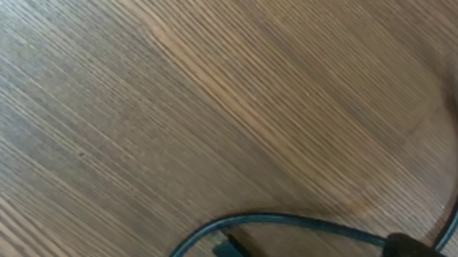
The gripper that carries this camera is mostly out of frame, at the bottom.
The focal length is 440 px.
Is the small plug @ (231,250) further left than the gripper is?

Nope.

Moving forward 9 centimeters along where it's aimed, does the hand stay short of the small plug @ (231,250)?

Yep.

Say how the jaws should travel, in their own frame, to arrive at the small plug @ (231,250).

3.3 centimeters right, 12.3 centimeters down and 12.1 centimeters forward.

